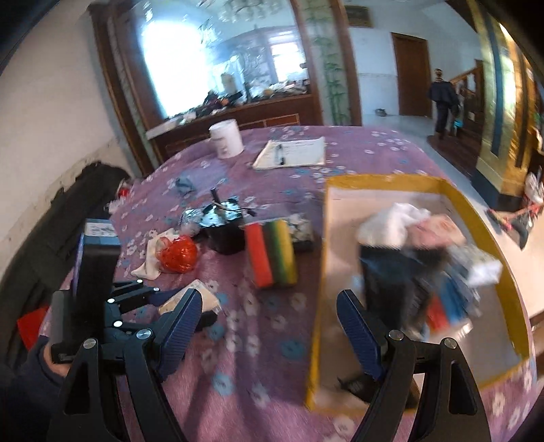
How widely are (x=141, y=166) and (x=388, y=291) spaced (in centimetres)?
194.4

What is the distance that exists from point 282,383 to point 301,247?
0.163 meters

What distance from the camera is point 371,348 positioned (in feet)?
0.226

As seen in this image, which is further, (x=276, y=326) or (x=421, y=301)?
(x=276, y=326)

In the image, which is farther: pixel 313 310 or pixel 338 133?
pixel 338 133

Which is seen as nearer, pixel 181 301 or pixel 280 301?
pixel 181 301

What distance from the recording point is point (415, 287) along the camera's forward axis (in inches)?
4.30

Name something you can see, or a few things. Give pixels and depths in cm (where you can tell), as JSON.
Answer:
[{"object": "black packet", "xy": [384, 289], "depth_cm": 12.4}, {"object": "white cloth", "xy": [391, 218], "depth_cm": 21.6}, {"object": "dark wooden sideboard", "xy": [238, 116]}]

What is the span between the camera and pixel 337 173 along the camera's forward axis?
40.6 centimetres

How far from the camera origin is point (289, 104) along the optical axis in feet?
3.479

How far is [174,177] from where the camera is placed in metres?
0.600

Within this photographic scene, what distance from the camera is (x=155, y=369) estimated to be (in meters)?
0.057

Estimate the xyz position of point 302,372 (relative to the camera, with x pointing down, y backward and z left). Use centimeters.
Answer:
(12.4, -15.7, -3.1)

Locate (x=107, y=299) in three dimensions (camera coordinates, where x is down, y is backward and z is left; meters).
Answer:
(0.044, -0.107, 0.111)

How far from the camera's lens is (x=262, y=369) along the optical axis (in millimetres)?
166

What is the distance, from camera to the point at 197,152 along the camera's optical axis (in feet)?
2.254

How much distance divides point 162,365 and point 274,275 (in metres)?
0.174

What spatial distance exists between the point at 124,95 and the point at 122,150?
52.8 centimetres
